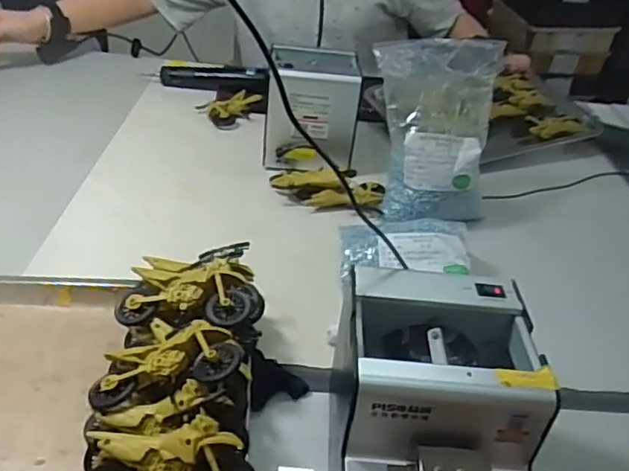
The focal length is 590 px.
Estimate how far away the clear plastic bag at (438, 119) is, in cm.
75.6
